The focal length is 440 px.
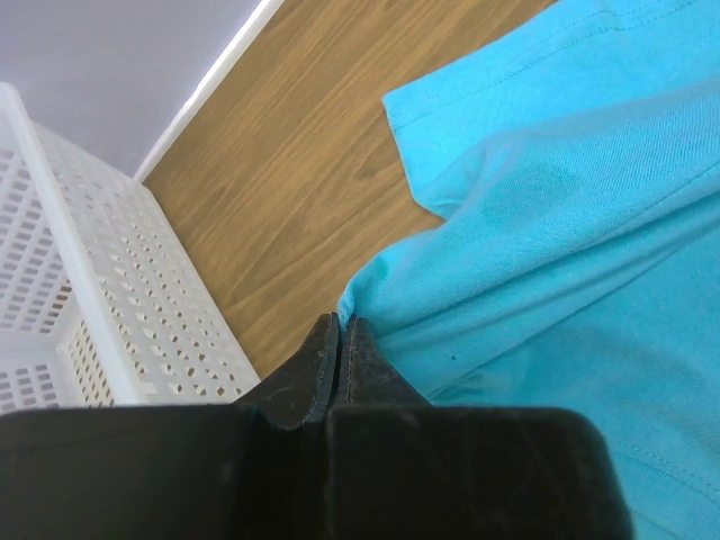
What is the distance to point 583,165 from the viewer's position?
14.7 centimetres

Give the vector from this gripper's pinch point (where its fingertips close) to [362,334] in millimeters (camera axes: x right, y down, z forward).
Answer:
(6, 0, -29)

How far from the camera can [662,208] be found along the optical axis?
0.137m

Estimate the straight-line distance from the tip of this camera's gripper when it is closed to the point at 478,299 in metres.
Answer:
0.049

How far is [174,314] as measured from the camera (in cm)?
22.5

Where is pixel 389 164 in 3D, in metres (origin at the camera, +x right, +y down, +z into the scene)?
(0.014, -0.057, 0.224)

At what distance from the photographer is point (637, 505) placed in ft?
0.488

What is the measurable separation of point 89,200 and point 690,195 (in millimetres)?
270

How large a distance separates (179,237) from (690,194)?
29.9cm

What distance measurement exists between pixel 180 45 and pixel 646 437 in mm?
345

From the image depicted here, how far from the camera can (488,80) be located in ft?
0.649

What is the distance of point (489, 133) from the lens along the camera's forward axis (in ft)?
0.636

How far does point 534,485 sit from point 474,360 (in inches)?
5.55

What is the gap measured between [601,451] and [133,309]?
0.659 ft

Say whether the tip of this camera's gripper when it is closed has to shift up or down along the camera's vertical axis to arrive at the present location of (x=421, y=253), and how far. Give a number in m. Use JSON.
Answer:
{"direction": "up", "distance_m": 0.025}

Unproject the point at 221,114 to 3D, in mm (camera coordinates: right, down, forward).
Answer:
(-100, -114, 307)

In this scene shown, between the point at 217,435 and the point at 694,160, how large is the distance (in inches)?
6.21

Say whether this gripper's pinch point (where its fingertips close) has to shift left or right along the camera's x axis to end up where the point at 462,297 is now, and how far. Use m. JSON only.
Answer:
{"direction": "right", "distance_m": 0.041}

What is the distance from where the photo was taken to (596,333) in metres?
0.156

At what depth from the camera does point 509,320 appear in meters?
0.160

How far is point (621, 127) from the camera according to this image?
0.474 feet

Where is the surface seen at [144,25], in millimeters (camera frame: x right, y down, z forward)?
(-141, -162, 281)

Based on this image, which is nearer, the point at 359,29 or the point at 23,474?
the point at 23,474

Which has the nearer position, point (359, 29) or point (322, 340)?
point (322, 340)

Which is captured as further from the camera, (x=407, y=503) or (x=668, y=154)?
(x=668, y=154)

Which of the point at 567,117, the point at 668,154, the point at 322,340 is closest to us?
the point at 322,340

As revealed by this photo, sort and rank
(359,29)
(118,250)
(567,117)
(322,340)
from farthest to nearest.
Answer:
(359,29) > (118,250) > (567,117) > (322,340)
